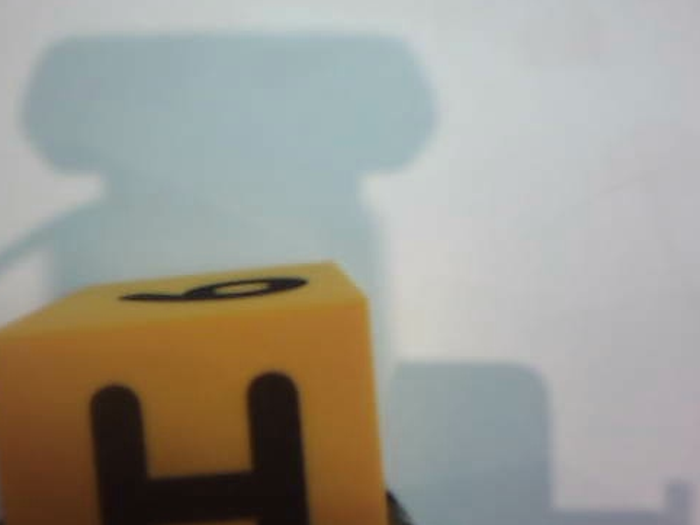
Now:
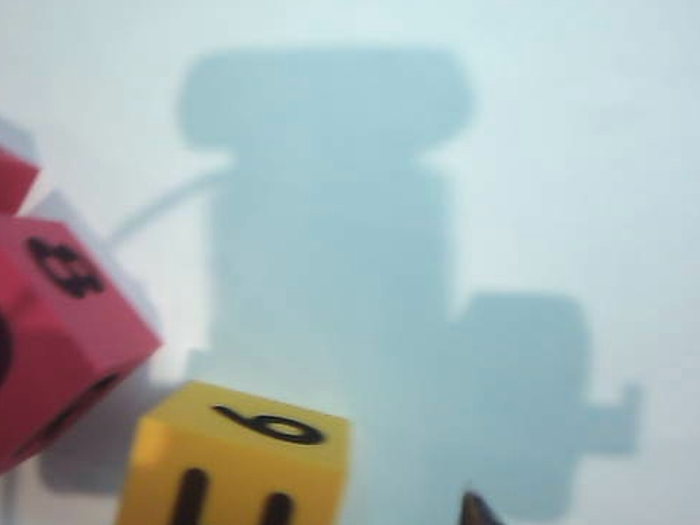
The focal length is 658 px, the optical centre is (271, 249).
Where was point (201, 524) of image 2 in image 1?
moved
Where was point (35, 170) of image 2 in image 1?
out of view
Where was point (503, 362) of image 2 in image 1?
hidden
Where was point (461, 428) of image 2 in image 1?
hidden
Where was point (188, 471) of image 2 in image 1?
moved
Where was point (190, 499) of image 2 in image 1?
moved
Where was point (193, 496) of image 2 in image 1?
moved
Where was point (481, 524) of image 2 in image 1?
on the gripper
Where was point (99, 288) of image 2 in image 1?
out of view
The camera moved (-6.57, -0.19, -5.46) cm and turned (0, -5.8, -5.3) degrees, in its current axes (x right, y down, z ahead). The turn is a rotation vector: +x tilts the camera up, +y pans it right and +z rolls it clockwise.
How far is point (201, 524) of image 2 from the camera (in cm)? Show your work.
Match in image 1: it moved, so can't triangulate
Depth ≈ 14.8 cm
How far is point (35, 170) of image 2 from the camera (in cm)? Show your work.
Match in image 1: out of view, so can't triangulate
Depth ≈ 20.4 cm
